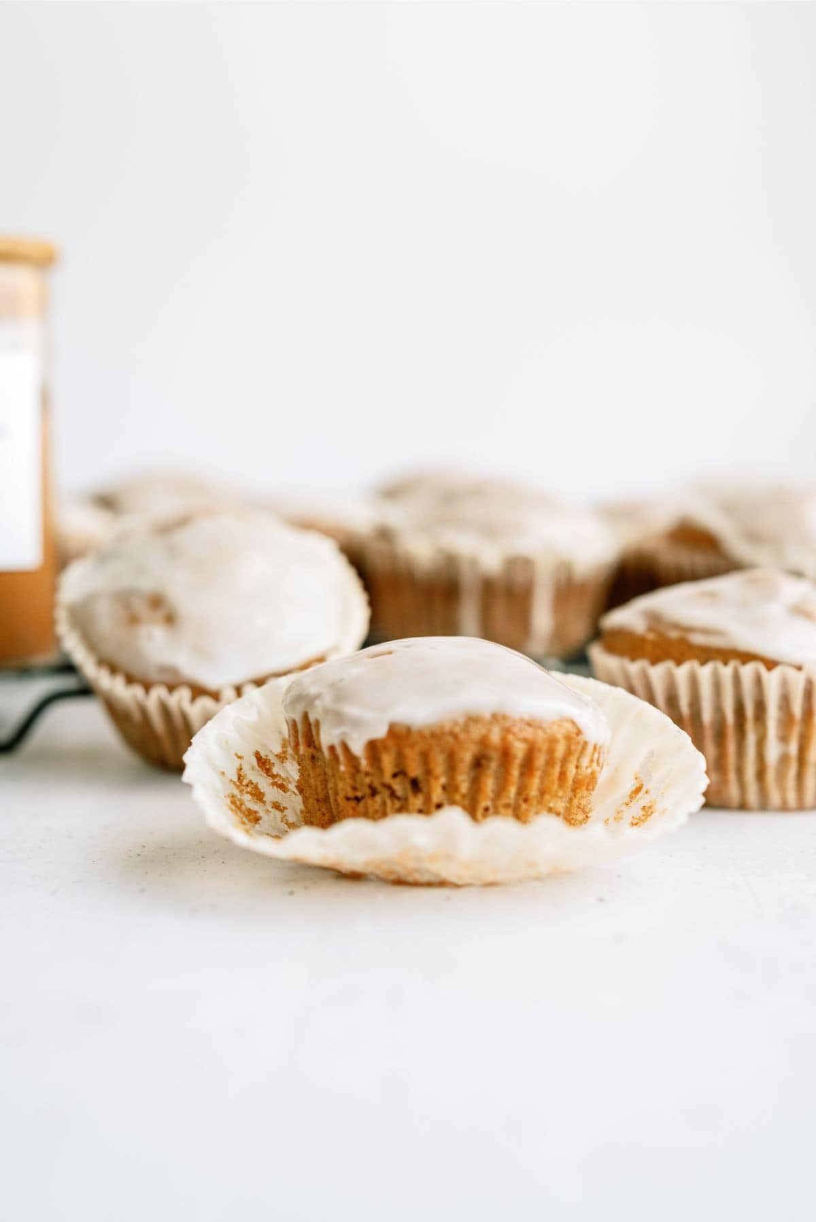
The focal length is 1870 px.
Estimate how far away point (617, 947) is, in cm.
38.2
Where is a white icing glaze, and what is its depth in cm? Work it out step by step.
Location: (431, 690)
Opposite edges: (286, 690), (587, 698)
Span in the image = sqrt((587 - 286)^2 + (698 - 690)^2) = 301 px
Actual span: about 6.6 cm
Depth = focal length * actual span / span in the image = 1870 * 6.6 / 301 = 41.0 cm
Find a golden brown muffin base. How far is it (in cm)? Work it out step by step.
Location: (450, 771)
Opposite edges: (301, 776), (600, 766)
Span in the image = sqrt((600 - 301)^2 + (776 - 766)^2) = 299 px
Actual span: about 6.5 cm
Depth = focal length * actual span / span in the image = 1870 * 6.5 / 299 = 40.7 cm
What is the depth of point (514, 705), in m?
0.407
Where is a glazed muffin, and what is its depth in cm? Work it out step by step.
Location: (440, 735)
Opposite edges: (289, 727), (607, 742)
Span in the image = sqrt((607 - 289)^2 + (742 - 727)^2) = 318 px
Actual span: about 7.0 cm
Depth = focal length * actual span / span in the image = 1870 * 7.0 / 318 = 41.2 cm
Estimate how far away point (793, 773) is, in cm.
49.3
